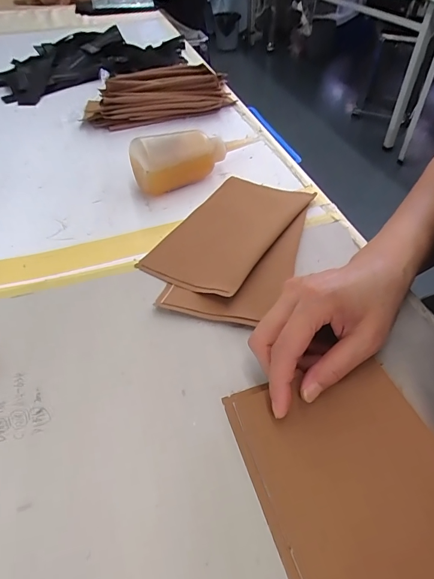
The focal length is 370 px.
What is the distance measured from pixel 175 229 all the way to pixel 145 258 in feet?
0.171

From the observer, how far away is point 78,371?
0.288m

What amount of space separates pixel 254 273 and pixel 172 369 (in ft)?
0.368

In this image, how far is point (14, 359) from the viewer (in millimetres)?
293

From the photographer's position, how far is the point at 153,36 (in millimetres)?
1175

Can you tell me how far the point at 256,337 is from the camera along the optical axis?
0.260m

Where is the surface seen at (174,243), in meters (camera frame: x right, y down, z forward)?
(-0.045, -0.049, 0.383)

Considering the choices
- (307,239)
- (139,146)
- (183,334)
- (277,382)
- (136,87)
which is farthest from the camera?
(136,87)

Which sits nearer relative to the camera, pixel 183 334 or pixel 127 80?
pixel 183 334

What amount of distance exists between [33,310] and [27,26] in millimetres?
1229

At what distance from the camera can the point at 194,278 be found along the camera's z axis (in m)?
0.338

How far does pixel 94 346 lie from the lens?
0.305 meters

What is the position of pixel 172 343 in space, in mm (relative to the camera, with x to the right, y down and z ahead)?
(-36, 45, 302)

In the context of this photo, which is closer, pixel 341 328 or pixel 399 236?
pixel 341 328

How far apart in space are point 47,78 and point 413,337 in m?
0.797

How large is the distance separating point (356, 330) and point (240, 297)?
10.1 cm

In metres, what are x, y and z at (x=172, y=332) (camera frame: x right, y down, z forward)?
(-0.037, 0.036, 0.309)

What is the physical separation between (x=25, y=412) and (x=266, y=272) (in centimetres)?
22.1

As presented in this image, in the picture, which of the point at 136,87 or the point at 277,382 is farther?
the point at 136,87

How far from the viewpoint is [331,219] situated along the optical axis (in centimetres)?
39.9

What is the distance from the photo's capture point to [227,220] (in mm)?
396

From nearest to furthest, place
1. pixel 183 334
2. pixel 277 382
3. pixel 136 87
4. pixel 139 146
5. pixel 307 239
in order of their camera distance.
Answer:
1. pixel 277 382
2. pixel 183 334
3. pixel 307 239
4. pixel 139 146
5. pixel 136 87

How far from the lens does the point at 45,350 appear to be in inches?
11.71
